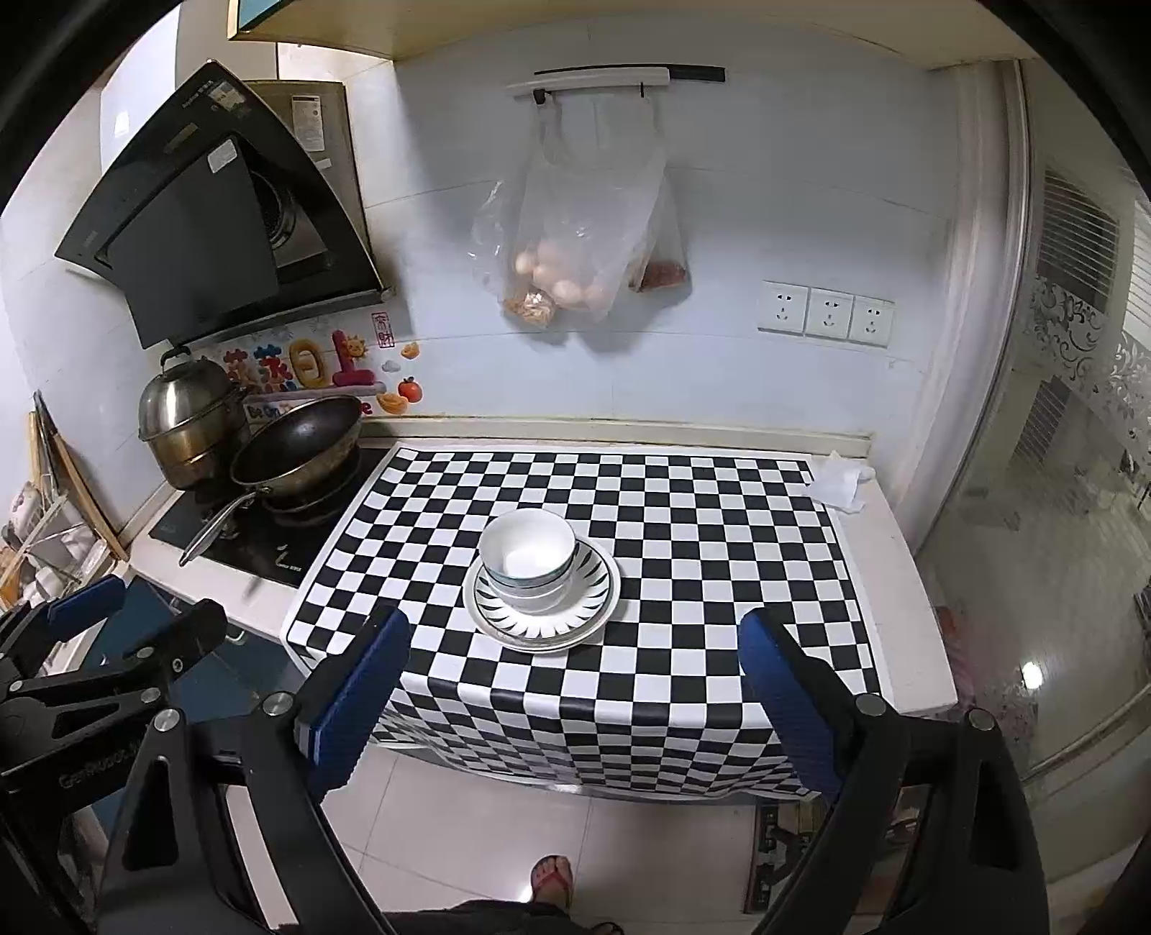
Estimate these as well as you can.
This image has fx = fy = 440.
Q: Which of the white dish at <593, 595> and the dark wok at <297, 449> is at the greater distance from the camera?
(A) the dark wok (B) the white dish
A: A
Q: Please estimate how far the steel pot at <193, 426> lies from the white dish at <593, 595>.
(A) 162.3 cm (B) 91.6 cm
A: B
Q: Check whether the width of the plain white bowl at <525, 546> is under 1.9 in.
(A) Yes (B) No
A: B
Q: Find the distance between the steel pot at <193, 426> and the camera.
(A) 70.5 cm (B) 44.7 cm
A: A
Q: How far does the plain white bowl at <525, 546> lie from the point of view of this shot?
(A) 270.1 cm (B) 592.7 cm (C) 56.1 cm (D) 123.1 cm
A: C
